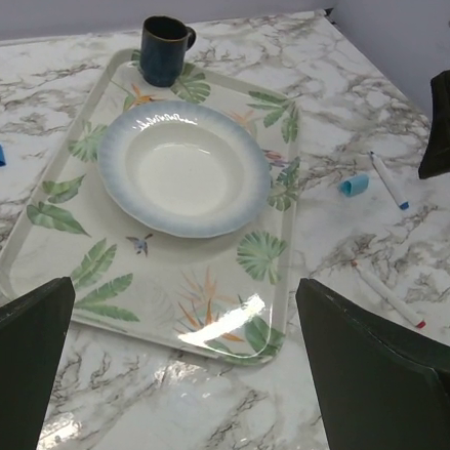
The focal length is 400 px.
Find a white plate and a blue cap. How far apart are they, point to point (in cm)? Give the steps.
White plate: pixel (181, 167), depth ≈ 51.3 cm
Blue cap: pixel (353, 187), depth ≈ 56.6 cm
Difference across the image ≈ 24.0 cm
Depth difference = 56.6 - 51.3 = 5.3 cm
Distance = √(difference across the image² + depth difference²) = √(24.0² + 5.3²) = 24.6 cm
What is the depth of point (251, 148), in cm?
51.9
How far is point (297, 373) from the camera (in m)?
0.424
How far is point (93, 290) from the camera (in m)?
0.418
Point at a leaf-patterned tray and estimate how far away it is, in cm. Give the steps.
Position in the image: (209, 297)
Edge pixels: (47, 170), (291, 235)
Span in pixels = √((291 - 47)² + (235 - 170)²) = 253 px
True span ≈ 30.7 cm
Depth = focal length × true span / span in pixels = 400 × 30.7 / 253 = 48.5 cm
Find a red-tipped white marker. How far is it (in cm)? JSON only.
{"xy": [407, 313], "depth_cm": 49.1}
